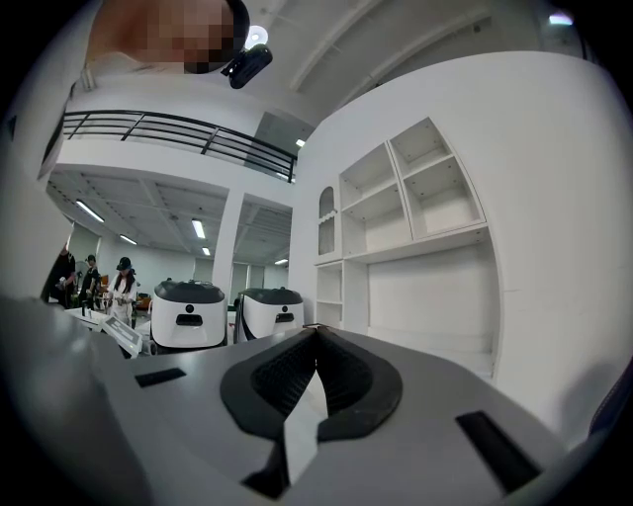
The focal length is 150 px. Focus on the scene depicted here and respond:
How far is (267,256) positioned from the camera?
5657 millimetres

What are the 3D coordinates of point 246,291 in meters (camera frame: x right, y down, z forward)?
(-0.640, 0.339, 1.245)

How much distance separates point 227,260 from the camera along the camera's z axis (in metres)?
1.59

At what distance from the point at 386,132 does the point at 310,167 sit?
49.29 inches

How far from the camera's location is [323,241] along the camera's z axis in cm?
101.4

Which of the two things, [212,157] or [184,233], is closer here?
[212,157]

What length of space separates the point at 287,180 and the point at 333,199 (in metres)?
1.89

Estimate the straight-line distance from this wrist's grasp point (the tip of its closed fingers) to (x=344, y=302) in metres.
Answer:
0.73

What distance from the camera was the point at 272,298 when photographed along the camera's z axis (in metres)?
1.13

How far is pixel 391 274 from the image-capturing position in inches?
32.86

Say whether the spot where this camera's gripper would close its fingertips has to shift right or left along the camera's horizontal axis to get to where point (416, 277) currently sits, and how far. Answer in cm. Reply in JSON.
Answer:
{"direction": "right", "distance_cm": 53.3}

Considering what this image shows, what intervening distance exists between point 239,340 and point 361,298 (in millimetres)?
1032

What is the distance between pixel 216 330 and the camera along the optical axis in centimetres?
81.0

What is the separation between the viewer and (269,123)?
9.502 feet

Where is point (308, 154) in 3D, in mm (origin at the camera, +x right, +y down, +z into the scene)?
(-160, -1591, 2142)

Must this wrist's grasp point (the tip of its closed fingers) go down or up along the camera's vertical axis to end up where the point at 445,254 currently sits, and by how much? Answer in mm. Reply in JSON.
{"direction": "up", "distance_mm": 48}

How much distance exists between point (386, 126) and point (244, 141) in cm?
244.1

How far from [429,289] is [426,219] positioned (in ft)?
1.19

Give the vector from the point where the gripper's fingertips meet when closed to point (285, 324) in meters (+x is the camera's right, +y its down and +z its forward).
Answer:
(-0.256, 0.522, 1.015)

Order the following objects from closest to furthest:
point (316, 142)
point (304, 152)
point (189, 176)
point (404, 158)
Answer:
point (404, 158)
point (189, 176)
point (316, 142)
point (304, 152)

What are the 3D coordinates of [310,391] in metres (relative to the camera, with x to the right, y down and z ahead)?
(-0.069, 1.201, 1.016)

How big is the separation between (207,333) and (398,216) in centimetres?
140.7

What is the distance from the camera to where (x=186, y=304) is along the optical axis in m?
0.71

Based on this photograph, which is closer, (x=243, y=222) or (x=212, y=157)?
(x=212, y=157)

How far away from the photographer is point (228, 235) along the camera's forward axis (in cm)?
165.4

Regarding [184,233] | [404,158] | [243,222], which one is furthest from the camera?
[184,233]

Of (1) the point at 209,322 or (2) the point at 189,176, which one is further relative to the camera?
(2) the point at 189,176
